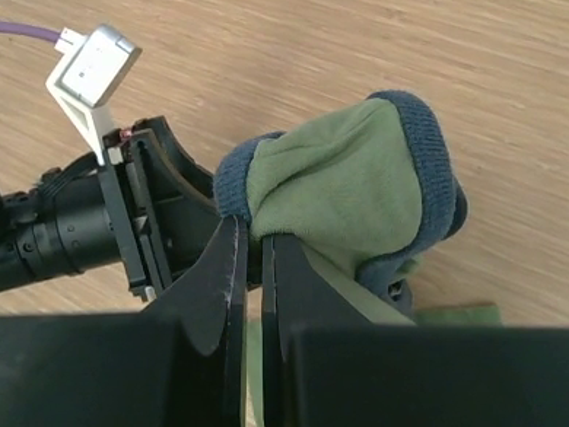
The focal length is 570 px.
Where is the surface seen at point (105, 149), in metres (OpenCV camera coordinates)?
(-0.098, -0.035, 0.309)

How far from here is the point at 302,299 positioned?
88 mm

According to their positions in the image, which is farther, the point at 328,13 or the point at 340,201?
the point at 328,13

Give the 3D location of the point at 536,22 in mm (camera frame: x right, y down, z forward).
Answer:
(235, -178, 522)

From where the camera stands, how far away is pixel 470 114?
20.52 inches

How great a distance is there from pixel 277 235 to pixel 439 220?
50mm

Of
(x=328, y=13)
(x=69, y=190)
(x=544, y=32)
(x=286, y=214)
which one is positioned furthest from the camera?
(x=328, y=13)

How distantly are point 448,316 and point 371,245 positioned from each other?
37.2cm

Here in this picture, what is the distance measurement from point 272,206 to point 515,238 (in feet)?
1.345

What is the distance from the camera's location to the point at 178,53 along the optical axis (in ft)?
1.996

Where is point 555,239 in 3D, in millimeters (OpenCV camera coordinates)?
(226, 21, 486)

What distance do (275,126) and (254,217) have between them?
0.440 meters

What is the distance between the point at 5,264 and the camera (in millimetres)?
321

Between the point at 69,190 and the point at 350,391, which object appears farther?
the point at 69,190

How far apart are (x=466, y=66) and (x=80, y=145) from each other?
1.336ft

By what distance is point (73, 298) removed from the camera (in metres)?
0.576

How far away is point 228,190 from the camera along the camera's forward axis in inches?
5.41

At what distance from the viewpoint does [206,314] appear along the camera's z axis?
0.081 meters

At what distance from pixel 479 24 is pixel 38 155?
0.483m

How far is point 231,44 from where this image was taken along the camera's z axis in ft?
1.952

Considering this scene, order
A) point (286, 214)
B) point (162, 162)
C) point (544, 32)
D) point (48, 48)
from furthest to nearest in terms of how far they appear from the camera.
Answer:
point (48, 48)
point (544, 32)
point (162, 162)
point (286, 214)

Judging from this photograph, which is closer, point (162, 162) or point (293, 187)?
point (293, 187)

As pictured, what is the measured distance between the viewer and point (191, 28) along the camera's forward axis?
0.610 meters
